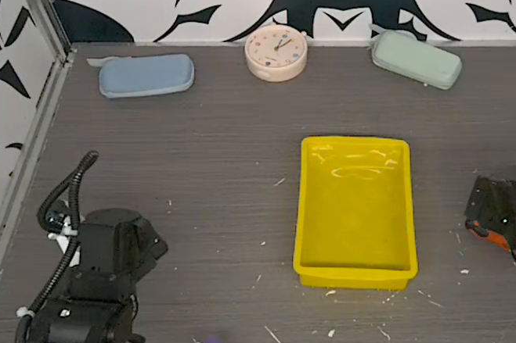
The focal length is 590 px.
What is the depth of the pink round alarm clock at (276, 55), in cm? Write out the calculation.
Opposite edges: (243, 55), (308, 55)
Actual size ~ 13.1 cm
Size in pixels = 308 - 243 = 65 px
Distance from the camera = focal length * actual size / size in pixels = 590 * 13.1 / 65 = 118.9 cm
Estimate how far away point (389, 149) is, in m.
1.028
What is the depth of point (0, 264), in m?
0.957
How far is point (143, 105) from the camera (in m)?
1.151
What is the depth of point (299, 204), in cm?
91.8
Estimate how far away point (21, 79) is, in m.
1.134
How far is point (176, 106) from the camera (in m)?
1.148
